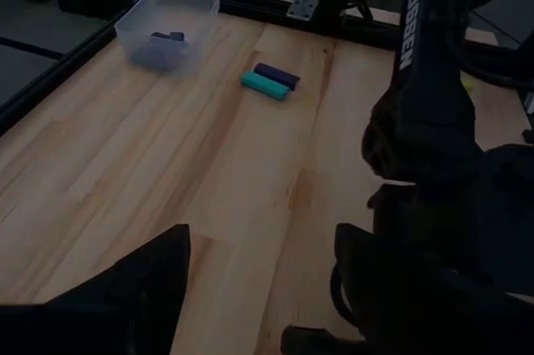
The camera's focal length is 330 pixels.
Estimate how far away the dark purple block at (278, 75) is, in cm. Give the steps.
Physical size ≈ 7.3 cm
Endpoints: (256, 65), (295, 83)
Size in the image = √((295 − 256)² + (83 − 65)²) = 43 px
Depth = focal length × physical size ÷ size in the image = 330 × 7.3 ÷ 43 = 56.0 cm
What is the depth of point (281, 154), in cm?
43.8
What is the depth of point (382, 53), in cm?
62.5
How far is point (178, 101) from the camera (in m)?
0.492
